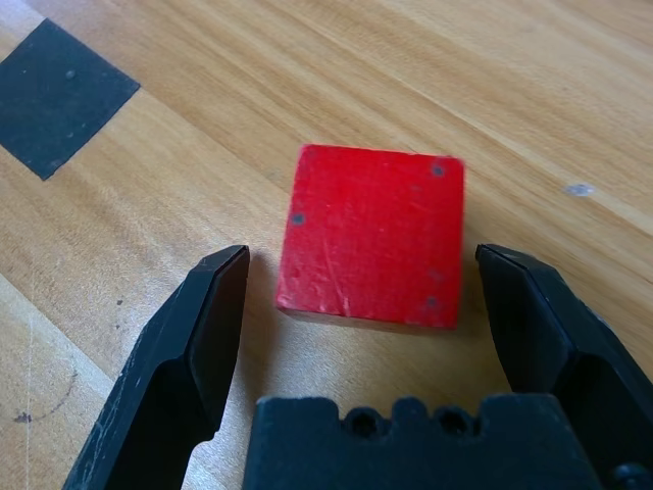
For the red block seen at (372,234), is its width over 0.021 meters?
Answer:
yes
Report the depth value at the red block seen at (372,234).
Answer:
about 10.2 centimeters
